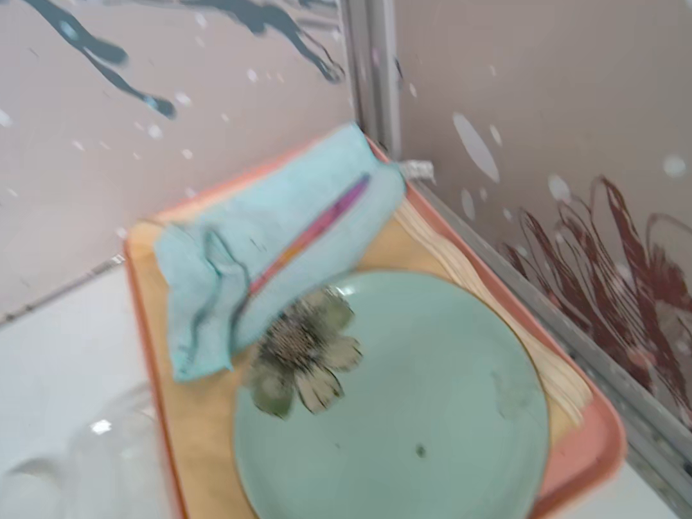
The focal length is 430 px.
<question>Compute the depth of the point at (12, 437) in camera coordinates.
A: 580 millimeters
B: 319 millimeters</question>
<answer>B</answer>
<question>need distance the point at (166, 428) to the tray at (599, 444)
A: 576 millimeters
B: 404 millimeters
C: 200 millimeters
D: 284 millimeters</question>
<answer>D</answer>
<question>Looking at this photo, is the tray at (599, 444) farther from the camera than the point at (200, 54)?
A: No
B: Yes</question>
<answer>A</answer>
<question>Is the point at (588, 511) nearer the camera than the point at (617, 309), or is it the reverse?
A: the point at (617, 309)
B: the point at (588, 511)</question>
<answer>B</answer>
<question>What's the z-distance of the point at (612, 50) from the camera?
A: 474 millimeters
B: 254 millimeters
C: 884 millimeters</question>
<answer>B</answer>
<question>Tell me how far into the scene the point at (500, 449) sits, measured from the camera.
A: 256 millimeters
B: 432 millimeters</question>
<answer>A</answer>
